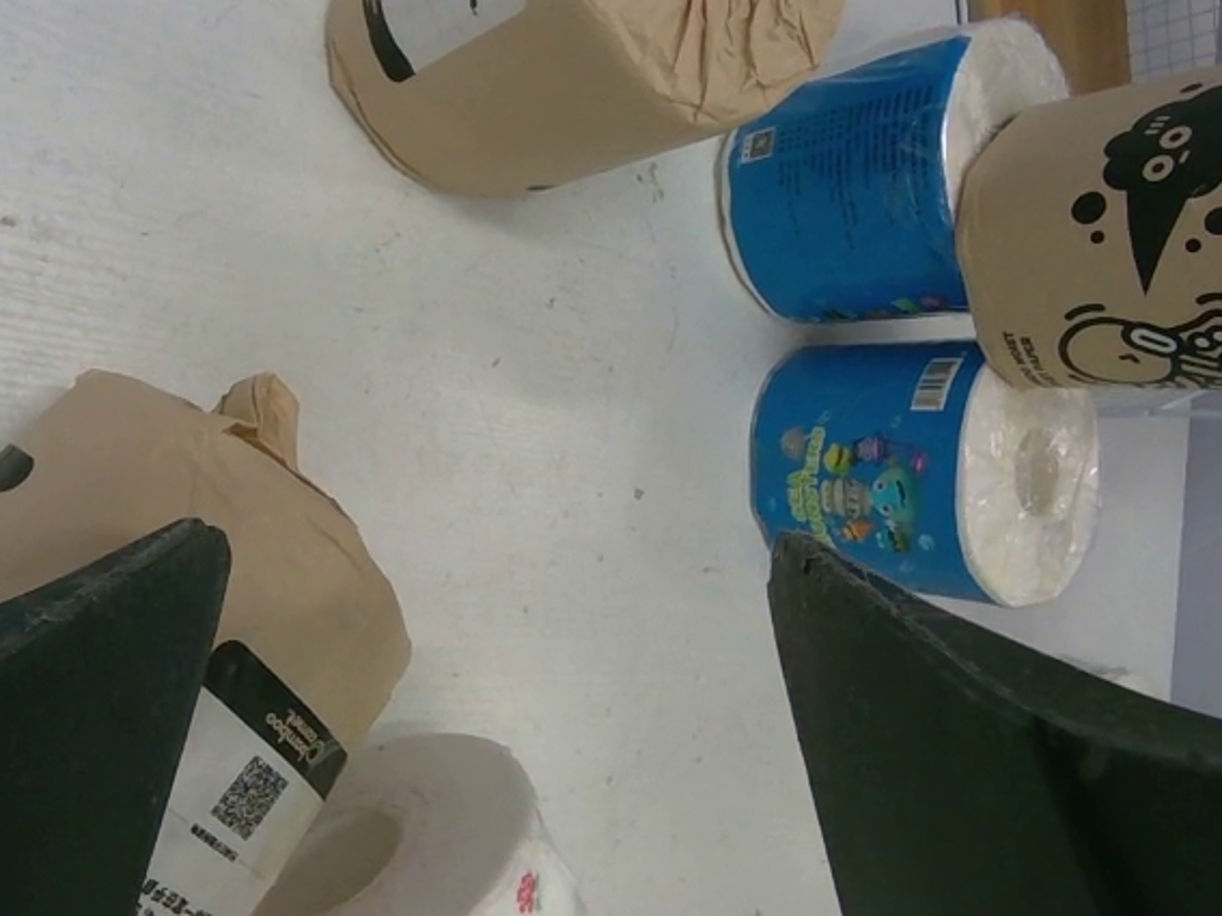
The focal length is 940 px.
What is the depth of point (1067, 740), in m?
0.069
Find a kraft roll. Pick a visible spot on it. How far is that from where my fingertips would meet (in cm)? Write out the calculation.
Where the fingertips would meet: at (492, 547), depth ~ 14.9 cm
Kraft roll: at (1199, 240), depth ~ 26.4 cm
Forward = object depth - fingertip depth = 26.4 - 14.9 = 11.5 cm
Right of the fingertips ~ 19.8 cm
Down from the fingertips ~ -7.4 cm
Total distance = sqrt(forward**2 + right**2 + down**2) = sqrt(11.5**2 + 19.8**2 + (-7.4)**2) = 24.1 cm
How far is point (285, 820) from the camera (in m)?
0.202
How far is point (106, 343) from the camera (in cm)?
26.1
